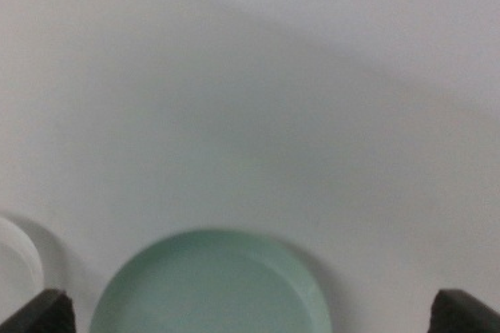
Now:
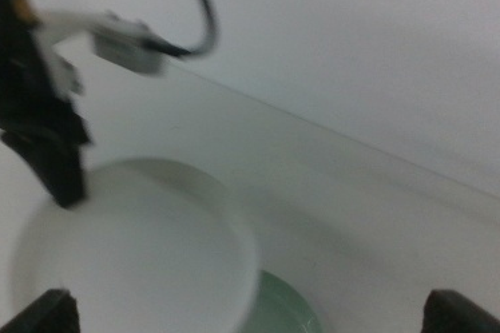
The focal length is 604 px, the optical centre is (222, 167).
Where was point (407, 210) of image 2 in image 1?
[417, 154]
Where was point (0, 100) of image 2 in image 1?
moved
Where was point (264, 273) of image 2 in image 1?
[258, 236]
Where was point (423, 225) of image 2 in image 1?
[435, 171]
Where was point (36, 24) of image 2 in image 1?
moved
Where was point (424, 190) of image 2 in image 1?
[437, 129]
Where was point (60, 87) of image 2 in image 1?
moved
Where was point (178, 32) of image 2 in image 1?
out of view
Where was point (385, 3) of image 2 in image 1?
out of view
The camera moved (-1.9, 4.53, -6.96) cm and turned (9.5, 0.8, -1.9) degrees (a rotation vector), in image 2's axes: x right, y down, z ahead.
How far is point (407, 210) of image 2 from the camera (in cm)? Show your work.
Match in image 1: (417, 154)
Lens distortion: small
Corrected for the turn = (417, 154) rotated by (-9.5, -0.8, 1.9) degrees = (408, 261)
Shift in y = 261 - 210 = 51 px
Pixels from centre = 261 - 167 = 94 px
Depth = (focal length * move down - pixels from centre * move ahead) / shift = (604 * 4.53 - 94 * (-6.96)) / 51 = (2736.12 - (-654.24)) / 51 = 3390.36 / 51 = 66.5 cm
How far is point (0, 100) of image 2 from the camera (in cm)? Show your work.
Match in image 1: it moved, so can't triangulate
Depth by eye ~ 40.5 cm
